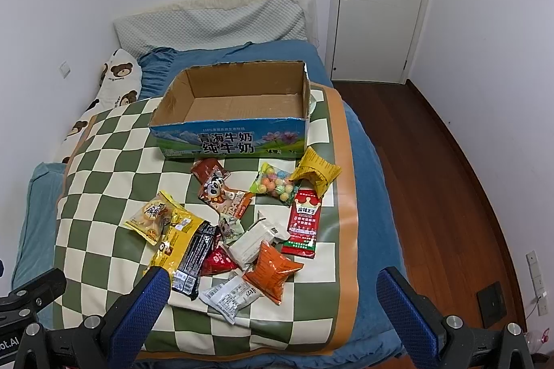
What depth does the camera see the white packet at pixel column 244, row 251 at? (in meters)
0.526 meters
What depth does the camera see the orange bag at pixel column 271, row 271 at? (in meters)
0.487 meters
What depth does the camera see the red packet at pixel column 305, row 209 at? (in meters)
0.580 meters
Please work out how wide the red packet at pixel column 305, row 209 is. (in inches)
2.7 inches
